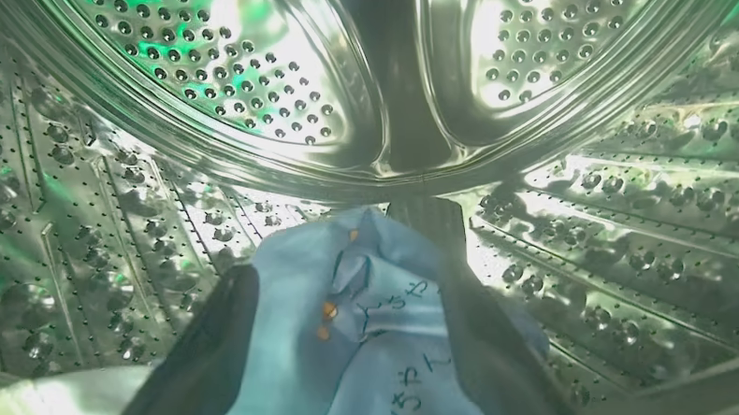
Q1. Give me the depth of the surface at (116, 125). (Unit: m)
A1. 0.319 m

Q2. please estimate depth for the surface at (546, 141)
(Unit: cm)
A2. 34.6 cm

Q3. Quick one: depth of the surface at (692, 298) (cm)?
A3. 23.5 cm

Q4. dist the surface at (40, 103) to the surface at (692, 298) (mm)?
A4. 387 mm

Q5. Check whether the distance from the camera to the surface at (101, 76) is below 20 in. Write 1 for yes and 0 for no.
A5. 1

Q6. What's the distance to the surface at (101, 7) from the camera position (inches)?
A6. 11.5 in

